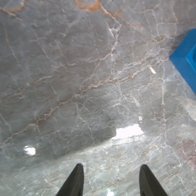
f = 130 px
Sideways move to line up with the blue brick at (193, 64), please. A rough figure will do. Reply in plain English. To be in line with the blue brick at (193, 64), the fingertips should slide 7 cm to the right.
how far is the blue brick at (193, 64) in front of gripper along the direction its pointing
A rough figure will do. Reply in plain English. The gripper's remaining advance to be level with the blue brick at (193, 64) is 4 cm.
